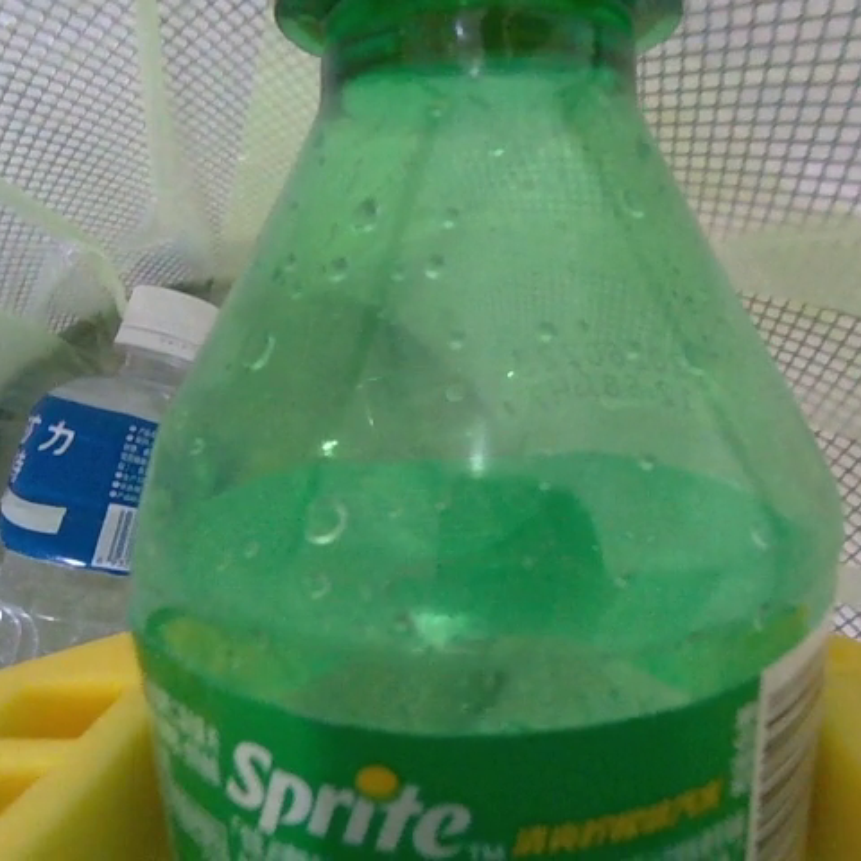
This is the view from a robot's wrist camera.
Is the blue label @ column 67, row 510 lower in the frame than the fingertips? No
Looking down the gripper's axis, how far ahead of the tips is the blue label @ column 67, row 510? About 9.1 centimeters
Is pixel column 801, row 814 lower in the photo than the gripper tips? Yes
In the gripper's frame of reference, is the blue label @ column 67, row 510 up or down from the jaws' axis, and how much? Down by 4.6 centimeters
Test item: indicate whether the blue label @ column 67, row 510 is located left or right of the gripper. Left
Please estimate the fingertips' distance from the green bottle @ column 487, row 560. About 4.3 centimeters
